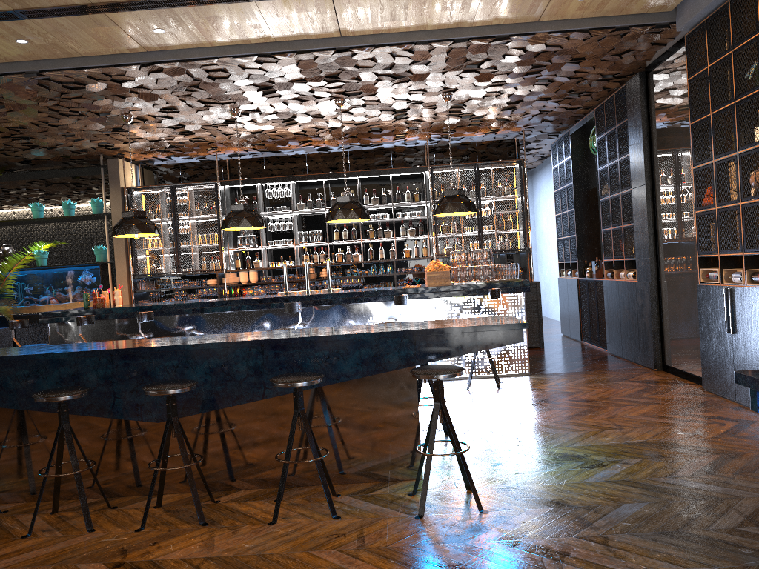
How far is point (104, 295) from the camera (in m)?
8.49
